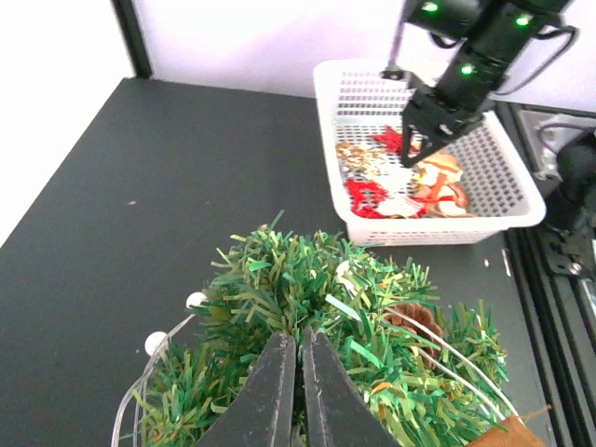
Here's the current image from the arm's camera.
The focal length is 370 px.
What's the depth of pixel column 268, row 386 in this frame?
Roughly 64mm

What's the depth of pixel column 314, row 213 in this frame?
Roughly 554mm

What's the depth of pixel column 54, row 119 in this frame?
Roughly 557mm

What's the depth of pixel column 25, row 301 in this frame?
Roughly 448mm

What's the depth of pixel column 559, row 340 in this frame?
Roughly 458mm

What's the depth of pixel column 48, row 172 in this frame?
Roughly 560mm

